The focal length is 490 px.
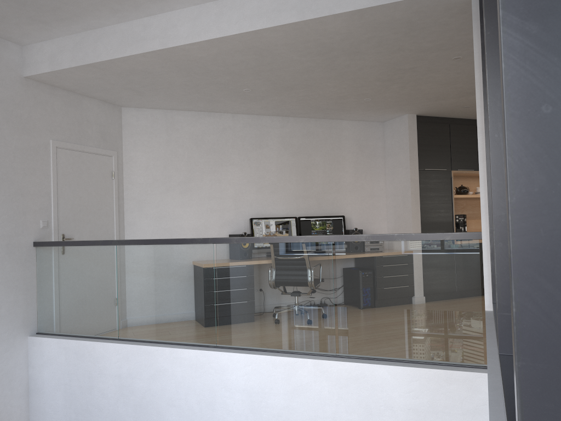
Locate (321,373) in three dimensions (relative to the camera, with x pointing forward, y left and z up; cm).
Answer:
(352, -30, -118)

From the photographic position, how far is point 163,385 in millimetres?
4044

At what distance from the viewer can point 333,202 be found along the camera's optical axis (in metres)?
7.09

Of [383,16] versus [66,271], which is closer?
[383,16]

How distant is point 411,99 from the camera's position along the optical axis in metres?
6.10

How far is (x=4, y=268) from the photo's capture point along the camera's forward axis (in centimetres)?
444

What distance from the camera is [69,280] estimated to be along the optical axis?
15.1ft

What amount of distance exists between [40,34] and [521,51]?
469 centimetres

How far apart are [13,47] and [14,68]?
0.20 meters

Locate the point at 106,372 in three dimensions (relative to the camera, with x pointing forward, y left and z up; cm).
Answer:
(428, 154, -143)

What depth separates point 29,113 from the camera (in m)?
4.77

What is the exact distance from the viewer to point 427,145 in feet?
23.1

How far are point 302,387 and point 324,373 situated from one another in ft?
0.69

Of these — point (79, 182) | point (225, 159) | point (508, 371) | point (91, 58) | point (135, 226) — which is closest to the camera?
point (508, 371)

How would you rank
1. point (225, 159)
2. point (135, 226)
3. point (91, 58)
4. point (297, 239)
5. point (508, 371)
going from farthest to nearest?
point (225, 159), point (135, 226), point (91, 58), point (297, 239), point (508, 371)

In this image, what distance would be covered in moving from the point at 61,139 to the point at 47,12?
1.46 metres

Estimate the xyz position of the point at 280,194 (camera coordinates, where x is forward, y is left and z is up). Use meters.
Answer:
(6.78, 0.00, 0.23)

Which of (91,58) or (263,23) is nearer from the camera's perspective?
(263,23)

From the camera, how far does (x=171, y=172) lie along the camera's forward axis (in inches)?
244

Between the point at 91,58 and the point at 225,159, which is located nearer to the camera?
the point at 91,58

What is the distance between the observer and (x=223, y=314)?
3.95 meters

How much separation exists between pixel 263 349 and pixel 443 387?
4.44 ft

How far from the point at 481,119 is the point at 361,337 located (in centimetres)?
171
